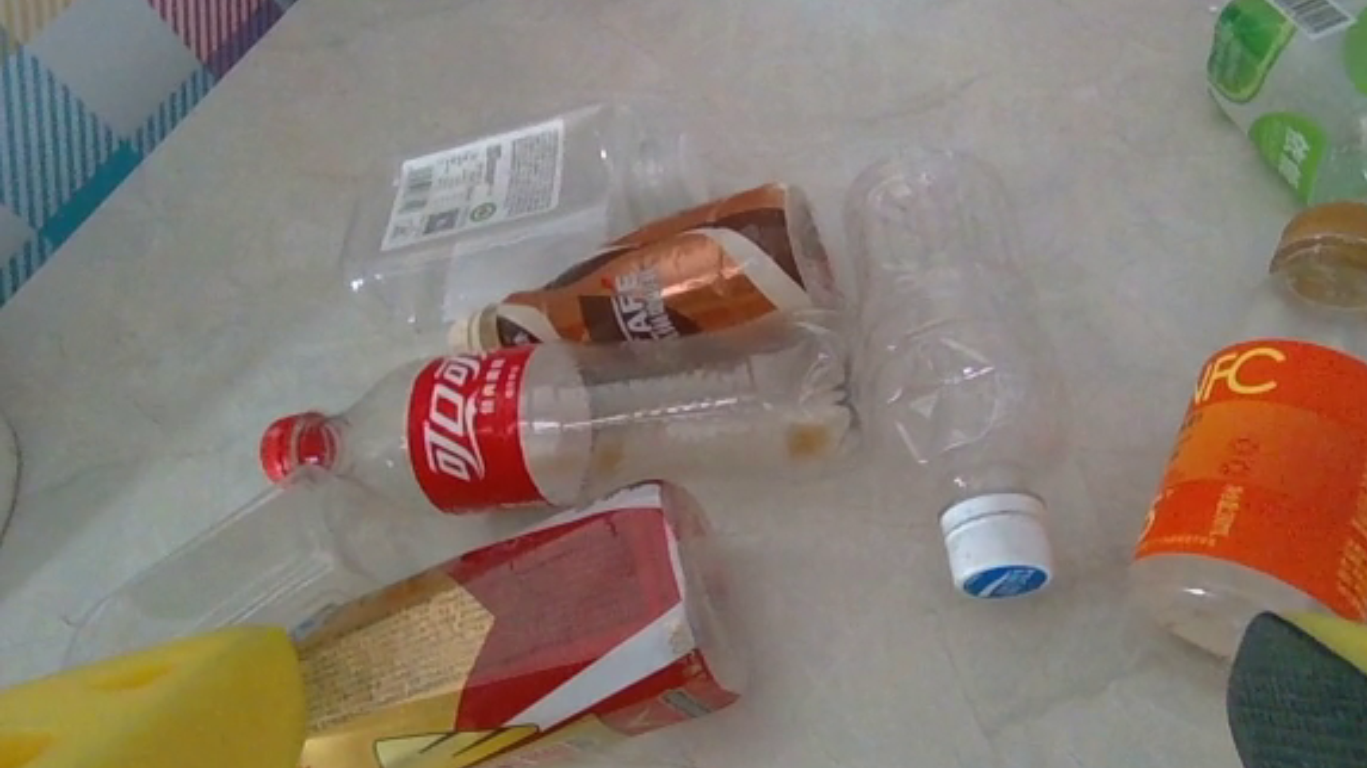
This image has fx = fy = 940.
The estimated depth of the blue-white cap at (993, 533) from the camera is 10.7 inches.
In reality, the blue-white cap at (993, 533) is 1.1 inches wide.
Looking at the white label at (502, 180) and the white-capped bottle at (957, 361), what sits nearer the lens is the white-capped bottle.
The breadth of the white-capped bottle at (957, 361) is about 2.5 inches.
